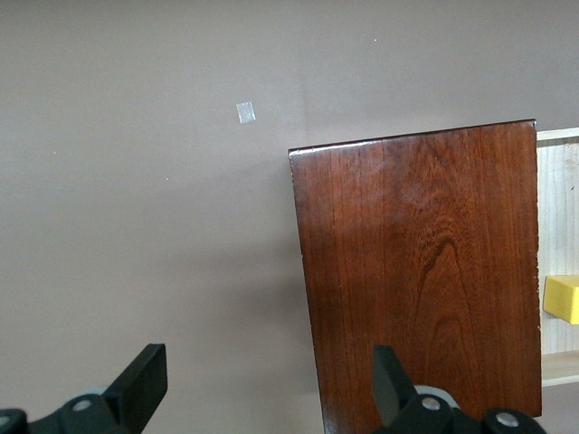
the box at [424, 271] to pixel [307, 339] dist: 0.302 m
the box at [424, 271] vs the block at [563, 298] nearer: the box
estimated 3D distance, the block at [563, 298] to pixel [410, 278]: 0.244 m
